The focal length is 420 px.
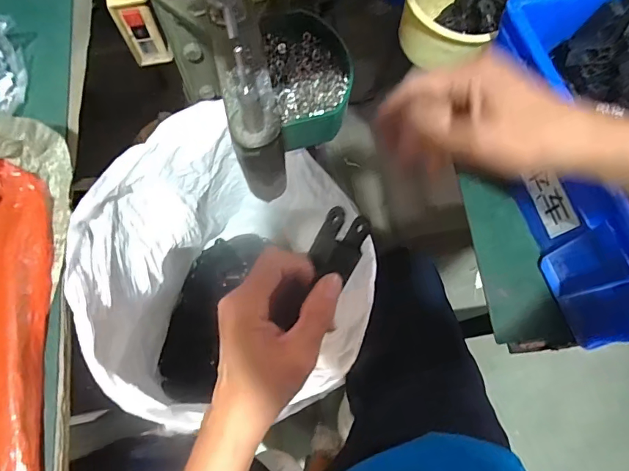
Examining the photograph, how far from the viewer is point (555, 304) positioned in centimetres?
46.3

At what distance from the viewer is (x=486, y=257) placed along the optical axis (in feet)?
1.554

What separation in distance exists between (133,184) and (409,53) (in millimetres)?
365

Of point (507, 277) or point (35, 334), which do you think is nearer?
point (35, 334)

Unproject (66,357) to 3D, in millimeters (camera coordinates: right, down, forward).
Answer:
(-254, 125, 437)

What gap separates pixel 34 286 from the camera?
42.2 cm

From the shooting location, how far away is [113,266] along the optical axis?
0.464 m

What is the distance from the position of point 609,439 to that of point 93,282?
134.0 cm

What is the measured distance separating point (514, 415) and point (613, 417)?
0.277 meters

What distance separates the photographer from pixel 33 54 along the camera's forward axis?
1.589 ft

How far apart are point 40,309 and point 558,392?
1269 millimetres

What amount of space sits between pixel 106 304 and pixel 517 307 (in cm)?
43.5

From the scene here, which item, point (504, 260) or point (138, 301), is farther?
point (138, 301)

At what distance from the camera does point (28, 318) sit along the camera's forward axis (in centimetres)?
41.4

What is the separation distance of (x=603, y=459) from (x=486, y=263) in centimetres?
102.7

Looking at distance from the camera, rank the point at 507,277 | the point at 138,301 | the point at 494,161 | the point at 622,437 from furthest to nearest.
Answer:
the point at 622,437
the point at 138,301
the point at 507,277
the point at 494,161

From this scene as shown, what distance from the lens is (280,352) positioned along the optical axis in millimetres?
269

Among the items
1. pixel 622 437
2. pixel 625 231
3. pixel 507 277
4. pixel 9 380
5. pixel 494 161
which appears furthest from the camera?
pixel 622 437

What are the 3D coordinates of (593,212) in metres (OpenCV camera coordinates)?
(0.247, -0.020, 0.374)

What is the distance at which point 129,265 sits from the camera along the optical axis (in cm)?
50.7

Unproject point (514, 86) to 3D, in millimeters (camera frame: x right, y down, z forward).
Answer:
(116, -86, 244)

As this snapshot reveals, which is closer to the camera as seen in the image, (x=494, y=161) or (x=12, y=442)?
(x=494, y=161)

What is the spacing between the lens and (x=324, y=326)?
0.277 metres
